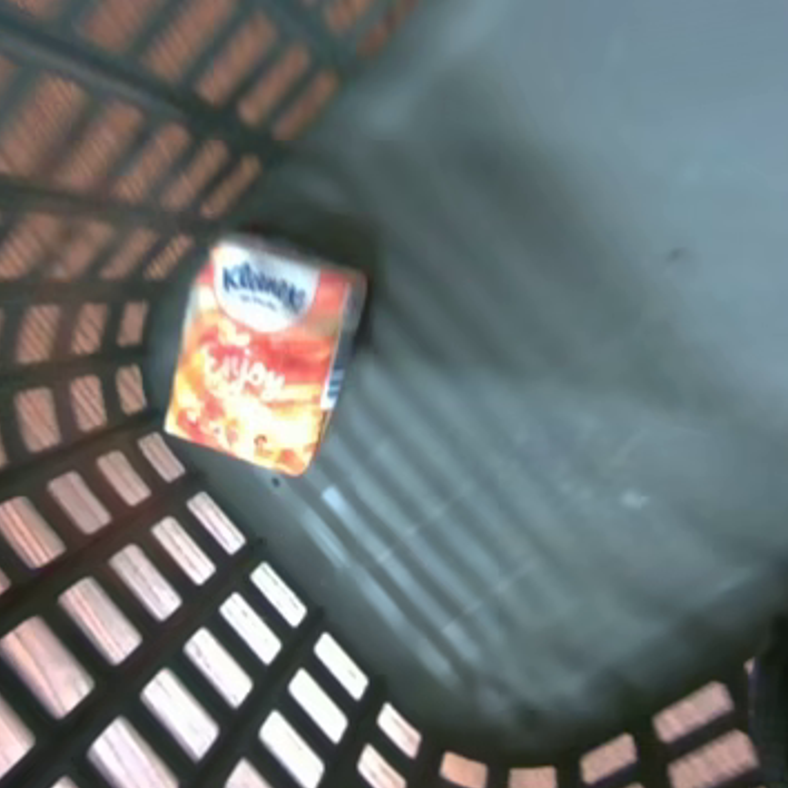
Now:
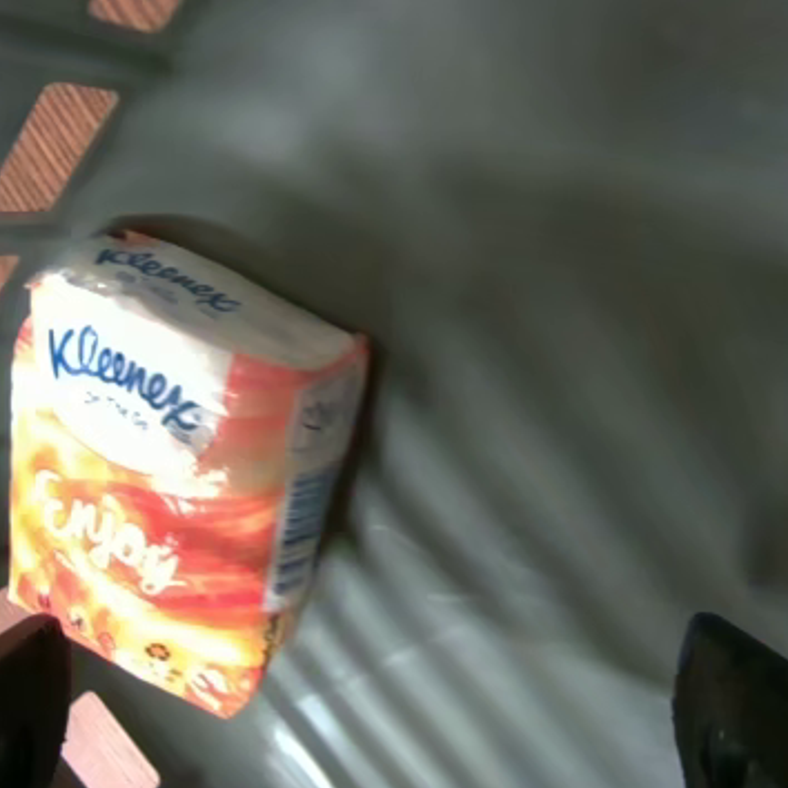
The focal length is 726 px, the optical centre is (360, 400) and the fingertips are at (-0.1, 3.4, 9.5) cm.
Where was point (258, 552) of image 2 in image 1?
[322, 371]
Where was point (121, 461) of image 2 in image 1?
[258, 328]
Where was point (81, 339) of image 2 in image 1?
[241, 269]
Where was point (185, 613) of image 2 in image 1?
[282, 410]
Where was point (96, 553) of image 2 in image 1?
[236, 382]
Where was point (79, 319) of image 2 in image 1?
[241, 259]
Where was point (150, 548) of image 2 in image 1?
[268, 373]
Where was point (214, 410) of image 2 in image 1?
[311, 294]
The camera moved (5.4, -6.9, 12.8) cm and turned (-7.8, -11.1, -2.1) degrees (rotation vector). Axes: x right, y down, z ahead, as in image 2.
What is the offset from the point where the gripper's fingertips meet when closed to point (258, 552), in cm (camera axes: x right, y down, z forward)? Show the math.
Same point in image 1: (322, 371)
Lens distortion: small
With the camera's turn undone = (322, 371) rotated by (7.8, 11.1, 2.1) degrees = (467, 271)
Parallax in y = 271 - 552 = -281 px
Pixels from centre = 271 - 400 = -129 px
Depth = (focal length · move down - pixels from centre · move ahead) / parallax = (726 · (-6.9) - (-129) · 12.8) / (-281) = (-5009.4 - (-1651.2)) / (-281) = -3358.2 / (-281) = 12.0 cm
Right of the camera = (x - centre x) · depth / focal length = (258 - 360) · 12.0 / 726 = -1.7 cm
Down from the camera = (y - centre y) · depth / focal length = (552 - 400) · 12.0 / 726 = 2.5 cm
Offset = (right, down, depth) - fingertips = (-1.7, 2.5, 12.0) - (-0.1, 3.4, 9.5) = (-1.6, -0.9, 2.5) cm
Between the fingers? no
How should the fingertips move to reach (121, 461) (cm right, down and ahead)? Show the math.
Same point in image 1: (258, 328)
Lens distortion: small
With the camera's turn undone = (258, 328) rotated by (7.8, 11.1, 2.1) degrees = (403, 226)
Parallax in x = 403 - 121 = 282 px
Pixels from centre = 403 - 360 = 43 px
Depth = (focal length · move right - pixels from centre · move ahead) / parallax = (726 · 5.4 - 43 · 12.8) / 282 = (3920.4 - 550.4) / 282 = 3370 / 282 = 12.0 cm
Right of the camera = (x - centre x) · depth / focal length = (121 - 360) · 12.0 / 726 = -4.0 cm
Down from the camera = (y - centre y) · depth / focal length = (461 - 400) · 12.0 / 726 = 1.0 cm
Offset = (right, down, depth) - fingertips = (-4.0, 1.0, 12.0) - (-0.1, 3.4, 9.5) = (-3.9, -2.4, 2.5) cm
Between the fingers? no
